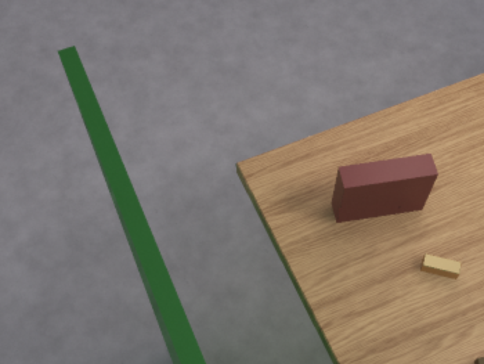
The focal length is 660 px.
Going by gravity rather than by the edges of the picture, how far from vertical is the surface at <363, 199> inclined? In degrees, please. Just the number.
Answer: 0
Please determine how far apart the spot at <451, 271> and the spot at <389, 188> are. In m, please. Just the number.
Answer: 0.15
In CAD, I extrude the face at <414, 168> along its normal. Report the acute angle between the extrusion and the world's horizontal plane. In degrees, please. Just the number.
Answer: 90
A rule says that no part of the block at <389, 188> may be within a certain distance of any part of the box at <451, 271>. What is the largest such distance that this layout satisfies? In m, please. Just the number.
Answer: 0.08
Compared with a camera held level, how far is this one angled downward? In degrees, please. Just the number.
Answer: 58
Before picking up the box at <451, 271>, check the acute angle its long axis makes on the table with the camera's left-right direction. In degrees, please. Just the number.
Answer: 16
